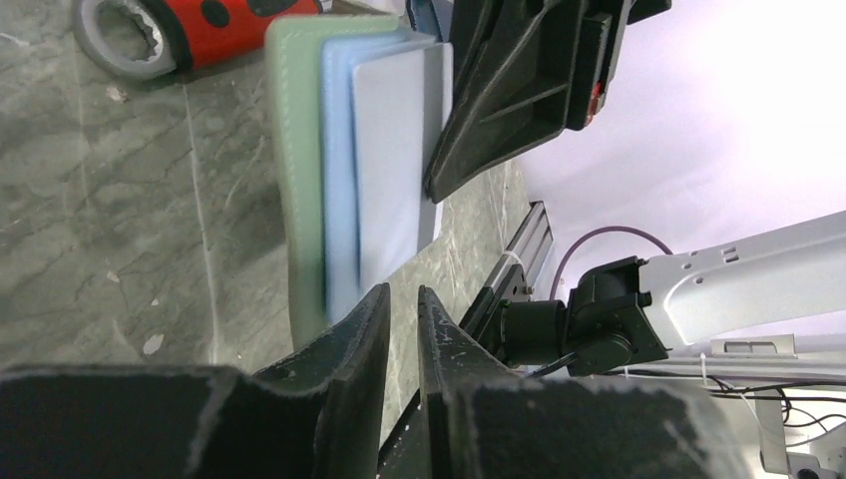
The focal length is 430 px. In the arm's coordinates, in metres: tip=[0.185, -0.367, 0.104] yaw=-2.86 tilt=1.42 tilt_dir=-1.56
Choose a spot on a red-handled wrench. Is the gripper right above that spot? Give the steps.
Red-handled wrench: pixel (200, 30)
Going straight down, the gripper lands at: (235, 316)
Gap right in the image ≈ -0.054 m
Gap up in the image ≈ 0.108 m
Image right, in the arm's axes = (cos(yaw), sin(yaw)) = (cos(-2.86), sin(-2.86)) = (-0.961, -0.278)
Image up, in the arm's axes = (-sin(yaw), cos(yaw)) = (0.278, -0.961)
Move = gap right × image right + gap up × image up = -0.054 × (-0.961, -0.278) + 0.108 × (0.278, -0.961) = (0.082, -0.089) m
New position = tip + move = (0.185, -0.367) + (0.082, -0.089) = (0.267, -0.456) m
Length of the move = √(0.082² + (-0.089)²) = 0.121 m
Lined up (within 0.02 m)? 0.121 ≥ 0.02, so no
